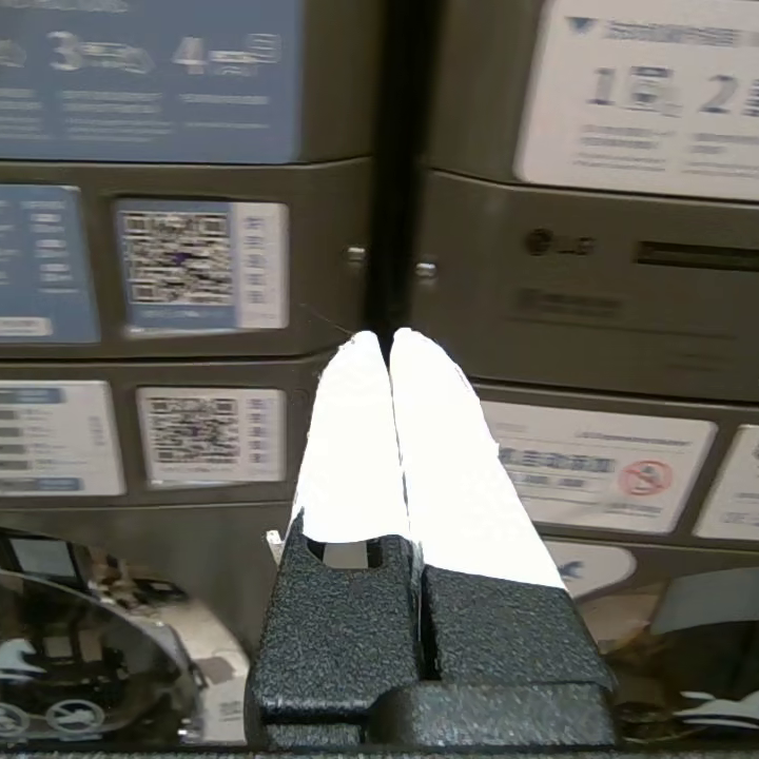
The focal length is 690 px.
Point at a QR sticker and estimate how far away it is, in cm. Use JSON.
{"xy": [213, 428], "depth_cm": 49.4}
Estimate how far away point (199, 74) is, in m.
0.364
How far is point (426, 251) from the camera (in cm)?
42.9
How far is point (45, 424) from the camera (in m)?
0.479
